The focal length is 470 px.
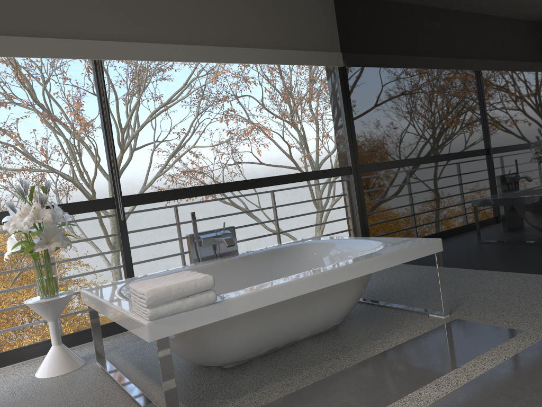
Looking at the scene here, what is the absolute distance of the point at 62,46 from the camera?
141 inches

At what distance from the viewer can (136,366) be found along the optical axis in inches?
115

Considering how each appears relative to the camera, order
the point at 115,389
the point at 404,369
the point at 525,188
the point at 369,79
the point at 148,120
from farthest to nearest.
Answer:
1. the point at 148,120
2. the point at 369,79
3. the point at 525,188
4. the point at 115,389
5. the point at 404,369

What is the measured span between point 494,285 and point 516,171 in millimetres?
923

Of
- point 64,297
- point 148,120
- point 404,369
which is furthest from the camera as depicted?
point 148,120

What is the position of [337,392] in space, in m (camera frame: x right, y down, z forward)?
(0.31, 0.90, 2.17)

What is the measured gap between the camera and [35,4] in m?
3.51

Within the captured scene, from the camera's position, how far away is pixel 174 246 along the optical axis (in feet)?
17.9

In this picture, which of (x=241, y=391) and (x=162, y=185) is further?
(x=162, y=185)

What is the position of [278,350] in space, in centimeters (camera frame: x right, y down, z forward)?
(4, 92, 284)

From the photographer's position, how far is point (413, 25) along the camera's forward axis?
4.35 m

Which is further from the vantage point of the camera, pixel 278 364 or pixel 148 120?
pixel 148 120

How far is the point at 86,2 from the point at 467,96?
3.23 metres

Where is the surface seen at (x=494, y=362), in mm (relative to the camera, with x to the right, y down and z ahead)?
(1074, 784, 2254)

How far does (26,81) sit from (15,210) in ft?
49.1

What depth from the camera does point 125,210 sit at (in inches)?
208

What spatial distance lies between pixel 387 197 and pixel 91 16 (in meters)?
3.23

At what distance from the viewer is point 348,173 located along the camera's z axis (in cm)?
518

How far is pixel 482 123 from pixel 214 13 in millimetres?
2572

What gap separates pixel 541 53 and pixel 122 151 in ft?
47.3

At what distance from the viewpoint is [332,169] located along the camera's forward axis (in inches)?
199

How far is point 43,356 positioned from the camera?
3409mm

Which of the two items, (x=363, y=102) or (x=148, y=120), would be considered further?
(x=148, y=120)
